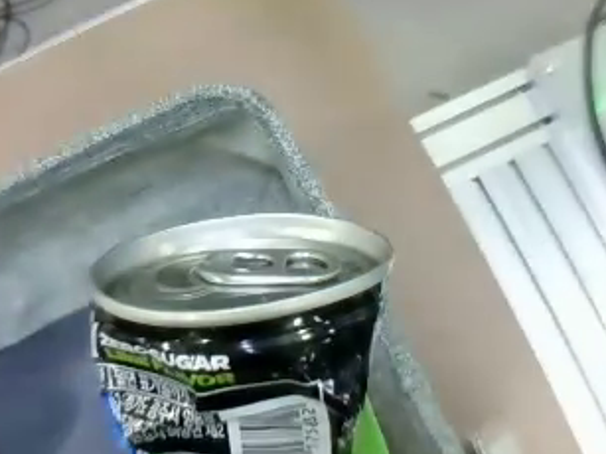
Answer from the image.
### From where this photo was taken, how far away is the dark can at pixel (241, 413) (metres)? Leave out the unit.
0.106

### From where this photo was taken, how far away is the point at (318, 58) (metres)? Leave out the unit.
0.379

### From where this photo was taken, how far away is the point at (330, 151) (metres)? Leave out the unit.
0.361

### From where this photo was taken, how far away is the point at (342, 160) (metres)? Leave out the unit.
0.359

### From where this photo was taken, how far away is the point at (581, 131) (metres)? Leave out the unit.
0.499

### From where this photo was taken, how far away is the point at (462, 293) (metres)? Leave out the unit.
0.333

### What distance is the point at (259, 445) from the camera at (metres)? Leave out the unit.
0.107

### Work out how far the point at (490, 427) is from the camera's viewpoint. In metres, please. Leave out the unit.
0.312

